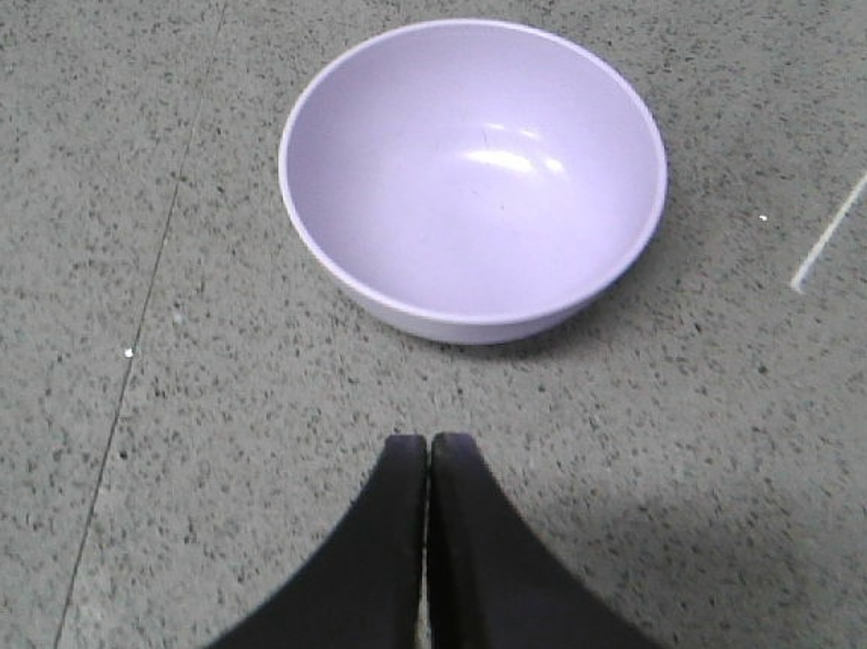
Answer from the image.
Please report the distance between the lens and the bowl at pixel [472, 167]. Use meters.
0.314m
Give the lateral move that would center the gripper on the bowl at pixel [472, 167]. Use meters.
right: 0.020m
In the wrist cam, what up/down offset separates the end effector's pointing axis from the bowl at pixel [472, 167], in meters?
up: 0.012m
